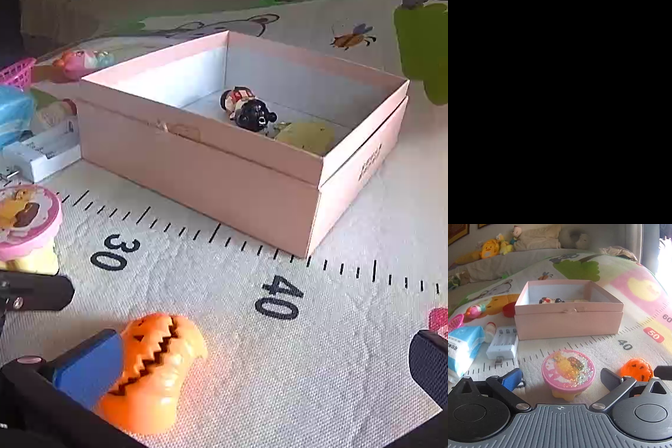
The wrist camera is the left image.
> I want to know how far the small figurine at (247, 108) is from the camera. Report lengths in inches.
15 in
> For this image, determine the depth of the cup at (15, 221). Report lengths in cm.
21 cm
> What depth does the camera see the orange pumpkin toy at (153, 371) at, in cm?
16 cm
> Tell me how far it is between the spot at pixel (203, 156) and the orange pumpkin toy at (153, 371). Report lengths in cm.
14 cm
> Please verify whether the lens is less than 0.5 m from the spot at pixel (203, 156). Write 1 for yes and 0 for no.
1
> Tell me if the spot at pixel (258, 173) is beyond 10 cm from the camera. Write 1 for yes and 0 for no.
1
